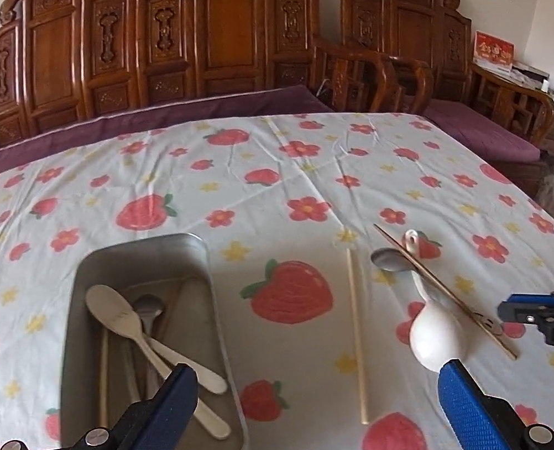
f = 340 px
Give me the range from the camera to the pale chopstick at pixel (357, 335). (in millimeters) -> approx. 275 millimeters
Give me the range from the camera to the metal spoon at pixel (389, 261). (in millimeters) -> approx. 350 millimeters
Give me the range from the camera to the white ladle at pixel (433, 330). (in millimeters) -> approx. 254 millimeters
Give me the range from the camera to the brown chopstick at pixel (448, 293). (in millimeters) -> approx. 311 millimeters
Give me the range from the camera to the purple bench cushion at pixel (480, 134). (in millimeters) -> approx. 1001 millimeters
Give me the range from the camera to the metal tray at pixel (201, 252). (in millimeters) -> approx. 298 millimeters
